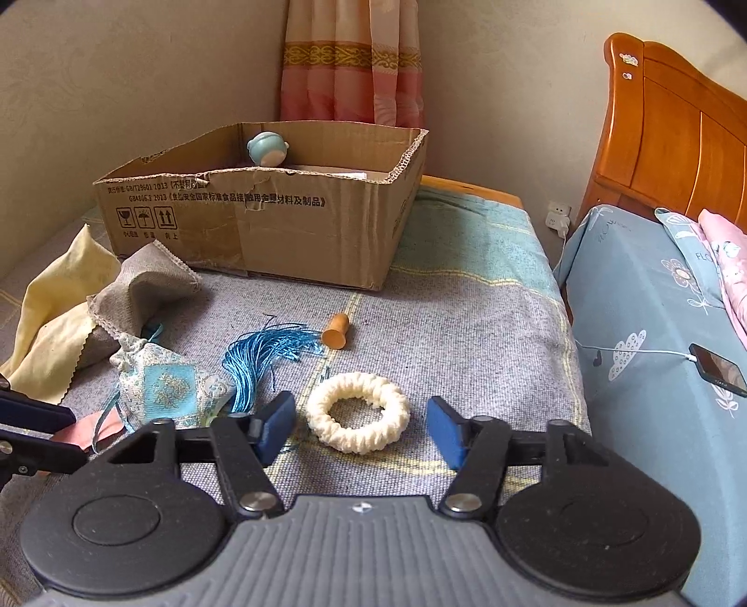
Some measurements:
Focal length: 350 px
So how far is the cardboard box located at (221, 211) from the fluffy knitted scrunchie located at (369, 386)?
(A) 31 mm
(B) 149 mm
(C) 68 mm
B
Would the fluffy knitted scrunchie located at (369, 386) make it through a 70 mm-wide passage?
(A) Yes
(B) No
A
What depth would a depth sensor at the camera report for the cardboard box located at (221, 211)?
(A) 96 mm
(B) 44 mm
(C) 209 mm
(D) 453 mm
C
